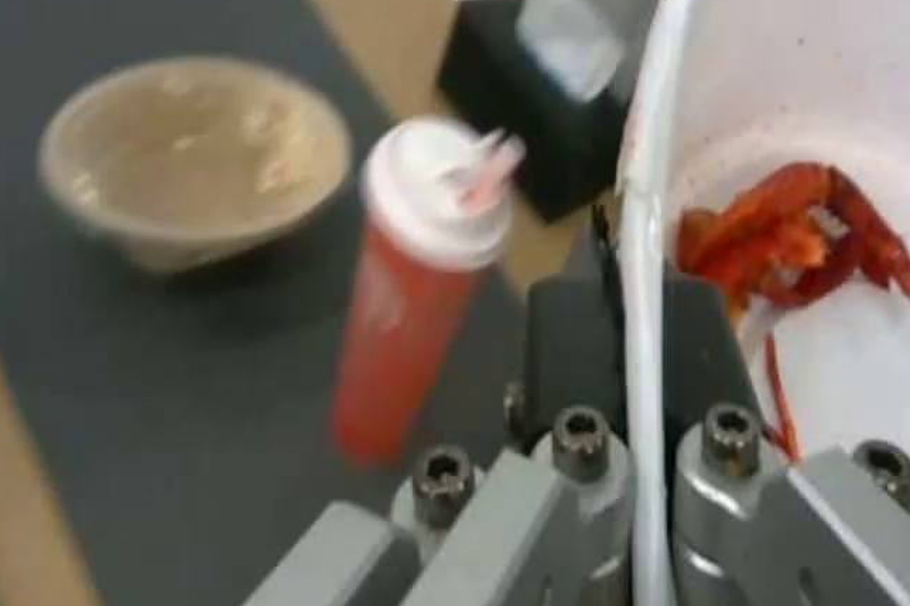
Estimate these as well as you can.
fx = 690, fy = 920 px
(1) What's the physical length of the white bowl at 188,160? Report lengths in inches.
Solution: 8.3 in
(2) What's the range from the camera to the white bowl at 188,160? Report lengths in inches.
Solution: 21.2 in
(3) If you stretched a string from the white bowl at 188,160 straight to the cup at 433,181, how long would it be? Report lengths in inches.
Solution: 10.2 in
